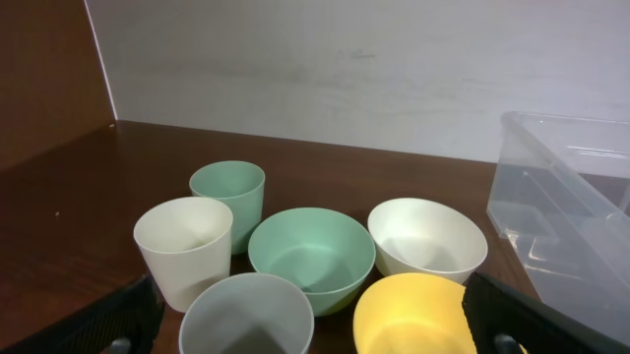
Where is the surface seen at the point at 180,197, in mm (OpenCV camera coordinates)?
(-194, 28, 457)

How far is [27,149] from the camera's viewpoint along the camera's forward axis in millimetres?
531

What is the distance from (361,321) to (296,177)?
30.3 cm

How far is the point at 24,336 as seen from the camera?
10.29 inches

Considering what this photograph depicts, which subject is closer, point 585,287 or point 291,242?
point 585,287

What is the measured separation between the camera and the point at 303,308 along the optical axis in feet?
0.663

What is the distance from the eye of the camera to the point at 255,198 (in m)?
0.327

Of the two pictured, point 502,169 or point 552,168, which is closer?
point 552,168

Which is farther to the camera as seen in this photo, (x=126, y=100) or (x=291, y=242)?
(x=126, y=100)

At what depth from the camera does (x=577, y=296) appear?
0.857 ft

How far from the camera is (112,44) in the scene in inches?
24.88

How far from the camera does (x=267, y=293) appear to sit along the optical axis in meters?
0.218

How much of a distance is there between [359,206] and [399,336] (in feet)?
0.675

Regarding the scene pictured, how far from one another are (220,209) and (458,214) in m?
0.258

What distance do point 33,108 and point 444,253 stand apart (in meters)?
0.678

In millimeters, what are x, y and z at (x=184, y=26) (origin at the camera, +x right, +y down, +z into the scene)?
(-244, -282, 587)

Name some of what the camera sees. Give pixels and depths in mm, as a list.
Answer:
- grey cup (247, 317): 227 mm
- container (566, 198): 272 mm

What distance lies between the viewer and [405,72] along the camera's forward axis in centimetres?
55.3
